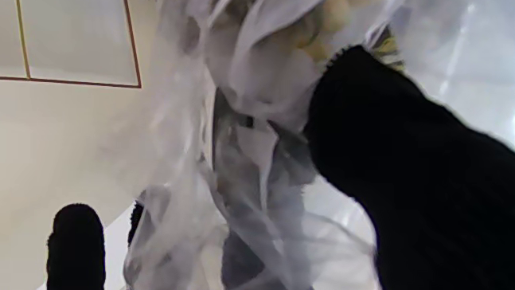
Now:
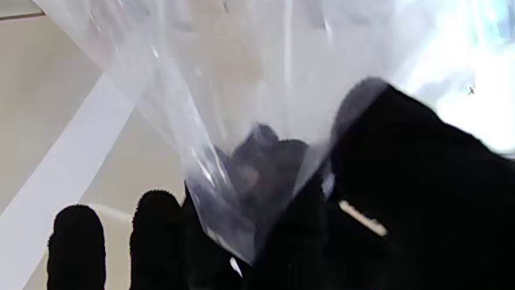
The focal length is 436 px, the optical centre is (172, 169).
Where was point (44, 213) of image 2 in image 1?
hidden
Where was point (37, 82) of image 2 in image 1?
[116, 150]
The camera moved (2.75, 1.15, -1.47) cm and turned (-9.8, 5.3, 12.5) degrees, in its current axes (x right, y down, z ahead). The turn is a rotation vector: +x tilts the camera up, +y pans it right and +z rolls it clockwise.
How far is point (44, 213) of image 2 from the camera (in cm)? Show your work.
Match in image 1: hidden, so can't triangulate
Depth by eye ≈ 40.0 cm
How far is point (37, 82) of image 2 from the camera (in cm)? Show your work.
Match in image 1: (116, 150)
Lens distortion: small
With the camera's turn undone = (116, 150) rotated by (9.8, -5.3, -12.5) degrees = (62, 91)
Disparity in x = 62 − 37 = 25 px
Pixels from centre = 62 − 172 = -110 px
Depth = (focal length × move right − pixels from centre × move ahead) ÷ disparity = (436 × 2.75 − (-110) × (-1.47)) ÷ 25 = (1199 − 161.7) ÷ 25 = 1037.3 ÷ 25 = 41.5 cm
